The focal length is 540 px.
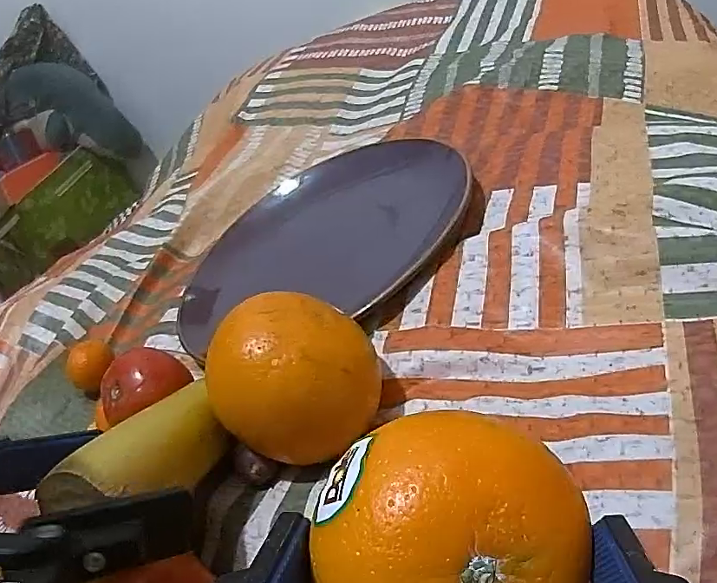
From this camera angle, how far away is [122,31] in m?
1.403

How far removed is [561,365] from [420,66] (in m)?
0.427

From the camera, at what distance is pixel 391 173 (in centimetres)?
33.6

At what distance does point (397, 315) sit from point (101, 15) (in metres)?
1.669

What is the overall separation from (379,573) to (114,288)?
0.415m

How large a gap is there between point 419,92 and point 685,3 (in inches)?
13.90

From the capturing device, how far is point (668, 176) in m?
0.244

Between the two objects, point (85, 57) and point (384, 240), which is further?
point (85, 57)

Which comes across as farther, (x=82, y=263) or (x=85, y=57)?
(x=85, y=57)

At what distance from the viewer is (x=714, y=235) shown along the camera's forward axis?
0.612 feet

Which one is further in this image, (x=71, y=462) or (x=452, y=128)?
(x=452, y=128)

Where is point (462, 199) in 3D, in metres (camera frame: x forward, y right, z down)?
(0.260, 0.050, -0.046)

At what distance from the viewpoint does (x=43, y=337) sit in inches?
17.13

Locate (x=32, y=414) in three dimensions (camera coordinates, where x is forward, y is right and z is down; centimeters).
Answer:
(32.6, -23.7, 7.3)

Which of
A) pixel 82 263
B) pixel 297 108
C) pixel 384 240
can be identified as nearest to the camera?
pixel 384 240

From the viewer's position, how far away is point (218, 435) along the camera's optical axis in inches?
7.67

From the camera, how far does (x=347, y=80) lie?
0.556 m

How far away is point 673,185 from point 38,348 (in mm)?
500

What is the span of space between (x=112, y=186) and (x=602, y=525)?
180.5 cm

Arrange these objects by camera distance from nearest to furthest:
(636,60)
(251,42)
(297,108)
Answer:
(636,60) → (297,108) → (251,42)

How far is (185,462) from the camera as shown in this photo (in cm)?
17.1

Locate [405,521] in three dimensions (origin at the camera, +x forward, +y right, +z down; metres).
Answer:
(0.089, 0.008, 0.041)

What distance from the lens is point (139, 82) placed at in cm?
151.8
